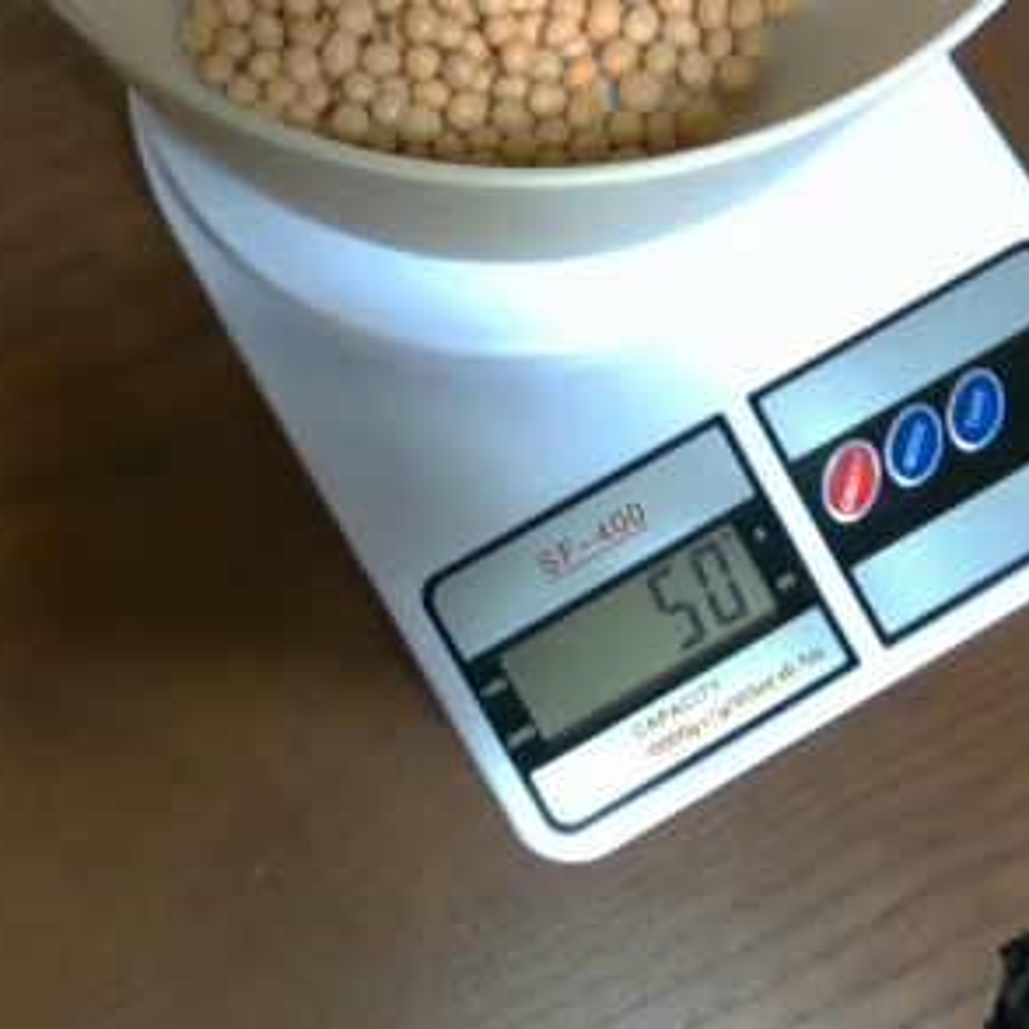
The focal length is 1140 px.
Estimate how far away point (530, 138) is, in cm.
19.7
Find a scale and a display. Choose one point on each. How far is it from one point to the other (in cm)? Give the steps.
Scale: at (719, 456), depth ~ 21.5 cm
Display: at (687, 607), depth ~ 21.5 cm
Offset in the image plane ~ 2.9 cm
Depth offset = 21.5 - 21.5 = 0.0 cm
Distance = sqrt(offset in the image plane**2 + depth offset**2) = sqrt(2.9**2 + 0.0**2) = 2.9 cm
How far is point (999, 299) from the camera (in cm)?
21.9
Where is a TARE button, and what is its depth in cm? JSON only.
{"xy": [978, 400], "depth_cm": 21.9}
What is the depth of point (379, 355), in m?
0.213
